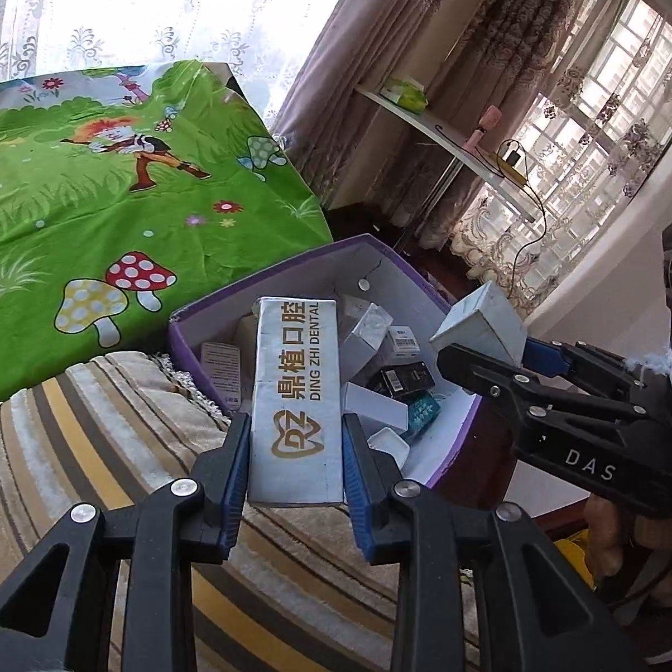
<question>With an aperture of 50 millimeters, is the gripper wide enough for the long white dental box located at (297, 393)? Write 1 for yes and 0 for no.</question>
<answer>1</answer>
<question>in this photo, which way does the long white dental box located at (297, 393) have to slide to end up at the striped cushion located at (37, 449): right or left?</question>
<answer>Left</answer>
